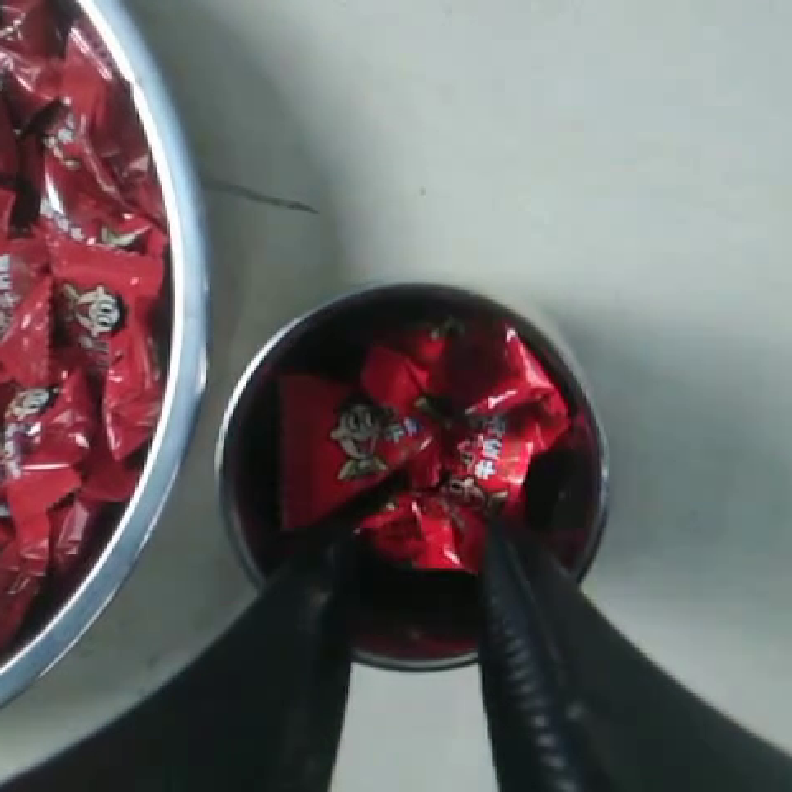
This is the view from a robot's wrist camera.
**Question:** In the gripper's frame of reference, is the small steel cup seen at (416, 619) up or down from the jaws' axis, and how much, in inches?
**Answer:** Down 0.9 inches

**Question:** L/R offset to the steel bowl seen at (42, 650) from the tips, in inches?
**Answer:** Left 3.3 inches

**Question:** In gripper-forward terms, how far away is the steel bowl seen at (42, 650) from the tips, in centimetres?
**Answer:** About 5.0 centimetres

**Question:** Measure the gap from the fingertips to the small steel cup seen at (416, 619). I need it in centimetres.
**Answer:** About 3.1 centimetres

